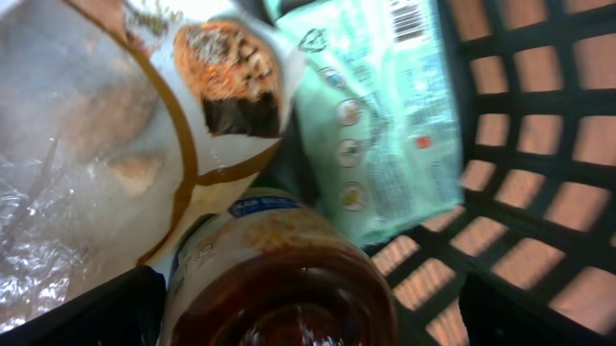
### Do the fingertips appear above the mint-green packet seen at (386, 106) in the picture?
no

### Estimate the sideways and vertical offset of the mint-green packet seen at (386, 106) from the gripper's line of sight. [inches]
right 1.4, up 1.5

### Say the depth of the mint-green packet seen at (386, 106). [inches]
5.4

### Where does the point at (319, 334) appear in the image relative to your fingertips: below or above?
below

